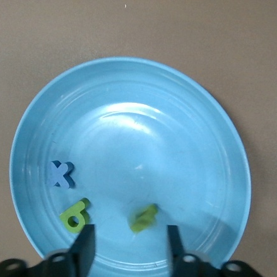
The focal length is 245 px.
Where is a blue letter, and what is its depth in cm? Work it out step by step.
Pixel: (59, 173)
Opposite edges: (62, 162), (62, 187)
Apparent span = 187 - 162 = 25 px
Physical span: about 2.3 cm
Distance from the camera = focal length * physical span / apparent span = 245 * 2.3 / 25 = 22.5 cm
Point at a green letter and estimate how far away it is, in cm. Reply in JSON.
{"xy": [75, 216], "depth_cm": 22.7}
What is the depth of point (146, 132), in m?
0.203
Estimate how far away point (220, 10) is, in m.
0.183
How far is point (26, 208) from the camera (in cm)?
22.2
